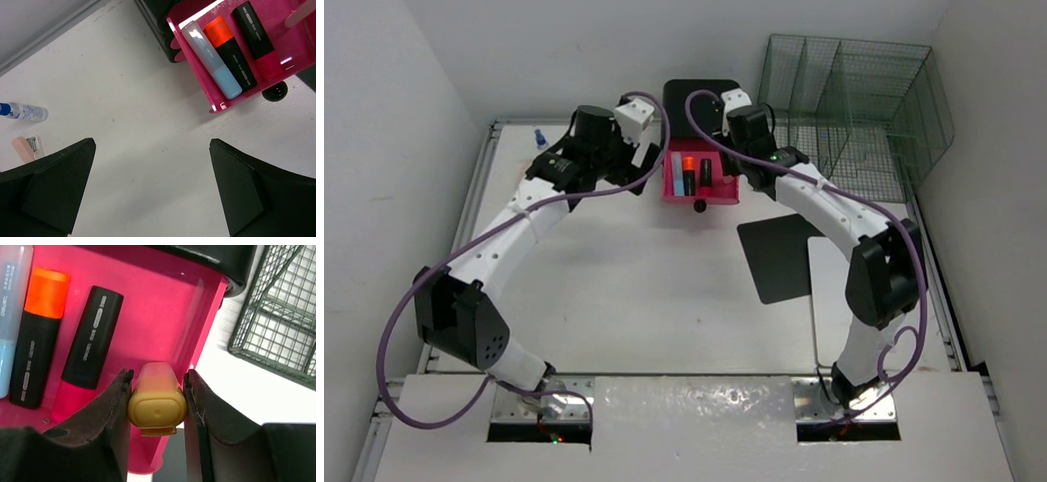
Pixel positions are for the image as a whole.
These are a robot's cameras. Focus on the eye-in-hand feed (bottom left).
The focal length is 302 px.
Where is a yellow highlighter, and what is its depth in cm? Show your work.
Position in the image: (156, 401)
Edge pixels: (129, 399), (185, 399)
Size in pixels = 185 - 129 = 56 px
Actual size ≈ 2.1 cm
Depth = focal length × actual size / size in pixels = 302 × 2.1 / 56 = 11.3 cm
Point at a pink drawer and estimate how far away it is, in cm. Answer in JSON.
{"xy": [168, 306], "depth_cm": 21.9}
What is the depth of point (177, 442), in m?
0.330
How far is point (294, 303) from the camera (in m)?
0.362
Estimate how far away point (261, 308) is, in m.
0.355
